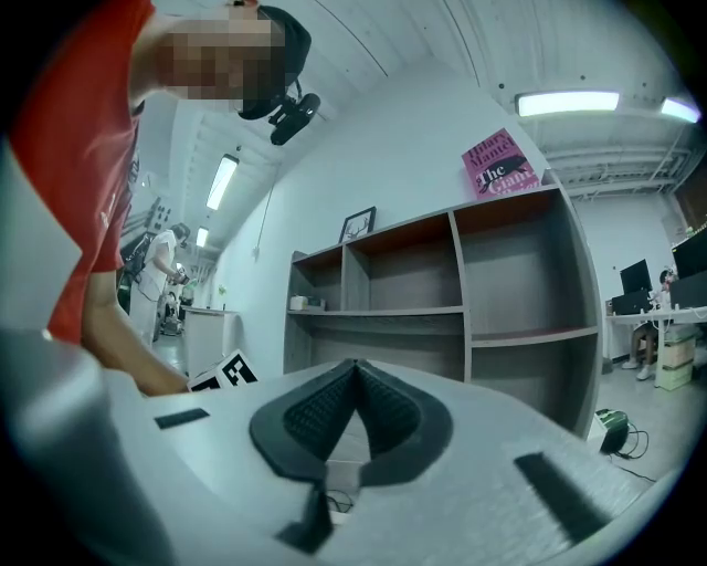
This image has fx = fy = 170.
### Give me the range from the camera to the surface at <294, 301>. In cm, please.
64.1 centimetres

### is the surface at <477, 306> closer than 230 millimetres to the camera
no

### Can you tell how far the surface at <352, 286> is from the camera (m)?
0.510 metres

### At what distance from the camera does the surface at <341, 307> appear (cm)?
46.6 centimetres

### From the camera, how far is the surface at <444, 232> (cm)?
40.9 centimetres

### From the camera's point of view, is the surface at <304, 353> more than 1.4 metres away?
no

